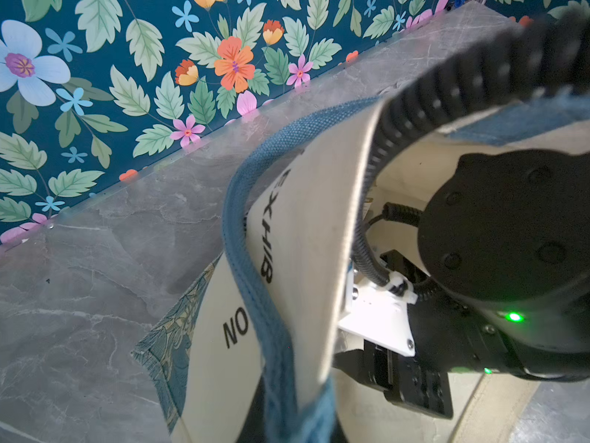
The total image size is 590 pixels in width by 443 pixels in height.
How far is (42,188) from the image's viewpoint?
396mm

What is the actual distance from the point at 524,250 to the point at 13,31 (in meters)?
0.48

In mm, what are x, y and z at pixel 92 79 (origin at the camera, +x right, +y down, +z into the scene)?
(-278, -183, 342)

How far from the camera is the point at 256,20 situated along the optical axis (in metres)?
0.40

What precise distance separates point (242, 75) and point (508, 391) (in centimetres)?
54.6

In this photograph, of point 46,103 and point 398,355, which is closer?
point 398,355

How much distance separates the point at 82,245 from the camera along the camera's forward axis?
1.300 ft

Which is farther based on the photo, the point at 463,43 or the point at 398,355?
the point at 463,43

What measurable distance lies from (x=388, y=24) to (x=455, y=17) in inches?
6.65

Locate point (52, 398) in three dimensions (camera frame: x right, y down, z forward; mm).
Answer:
(-301, 206, 305)

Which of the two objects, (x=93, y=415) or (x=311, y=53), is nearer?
(x=93, y=415)

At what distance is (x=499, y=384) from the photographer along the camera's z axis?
0.25 meters

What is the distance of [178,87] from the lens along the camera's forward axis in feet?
1.33

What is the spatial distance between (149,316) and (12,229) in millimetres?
302

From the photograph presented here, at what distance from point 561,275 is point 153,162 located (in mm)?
530

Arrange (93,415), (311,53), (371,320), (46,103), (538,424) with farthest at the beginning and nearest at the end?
1. (311,53)
2. (46,103)
3. (93,415)
4. (538,424)
5. (371,320)

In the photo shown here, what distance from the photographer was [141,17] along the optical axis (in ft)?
1.07

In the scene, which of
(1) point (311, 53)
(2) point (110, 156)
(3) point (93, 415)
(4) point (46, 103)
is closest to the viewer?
(3) point (93, 415)

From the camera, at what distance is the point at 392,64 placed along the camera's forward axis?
511 mm

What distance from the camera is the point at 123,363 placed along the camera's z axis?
314 millimetres

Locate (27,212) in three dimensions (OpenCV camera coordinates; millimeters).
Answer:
(-438, -14, 406)

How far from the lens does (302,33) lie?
44.9 centimetres

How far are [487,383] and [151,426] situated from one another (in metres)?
0.37
